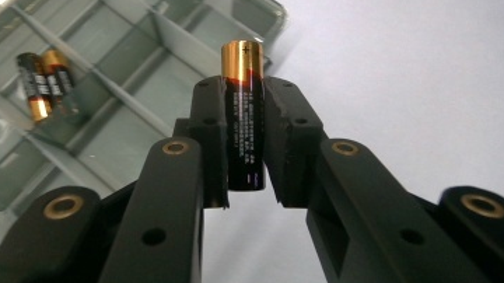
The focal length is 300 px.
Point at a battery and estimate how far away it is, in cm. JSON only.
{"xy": [241, 51], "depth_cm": 10.5}
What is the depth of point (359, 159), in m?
0.074
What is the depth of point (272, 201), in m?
0.186
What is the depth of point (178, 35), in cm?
17.9
